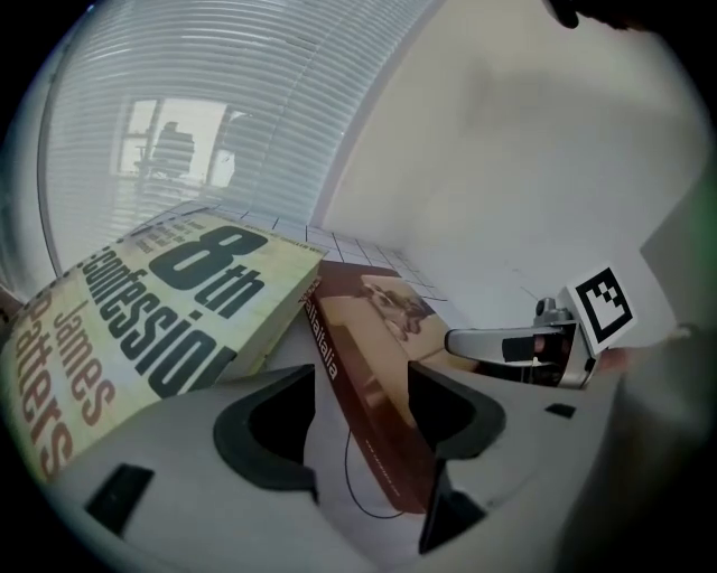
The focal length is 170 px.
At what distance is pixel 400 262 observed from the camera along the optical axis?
0.454 metres

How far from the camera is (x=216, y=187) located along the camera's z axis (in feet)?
0.944

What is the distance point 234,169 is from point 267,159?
0.078 metres

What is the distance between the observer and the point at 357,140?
0.310m

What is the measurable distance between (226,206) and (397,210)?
0.426m

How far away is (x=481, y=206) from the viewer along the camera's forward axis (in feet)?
1.065

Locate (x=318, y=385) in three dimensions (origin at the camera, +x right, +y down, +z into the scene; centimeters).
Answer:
(-3.1, 7.5, 11.4)

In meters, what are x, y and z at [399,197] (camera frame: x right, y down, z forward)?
(0.106, -0.239, 0.423)

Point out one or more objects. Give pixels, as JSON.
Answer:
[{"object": "thick yellow-green paperback", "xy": [147, 323]}]

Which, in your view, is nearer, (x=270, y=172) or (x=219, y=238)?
(x=219, y=238)

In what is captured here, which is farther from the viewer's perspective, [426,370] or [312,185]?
[312,185]

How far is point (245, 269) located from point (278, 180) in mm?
350

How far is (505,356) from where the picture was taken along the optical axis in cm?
9.7

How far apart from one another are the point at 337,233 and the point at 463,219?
0.320 metres

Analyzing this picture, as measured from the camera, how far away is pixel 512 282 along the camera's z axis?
258 millimetres

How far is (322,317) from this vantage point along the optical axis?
4.84 inches

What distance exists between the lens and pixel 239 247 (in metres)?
0.111

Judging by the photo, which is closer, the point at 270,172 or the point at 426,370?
the point at 426,370
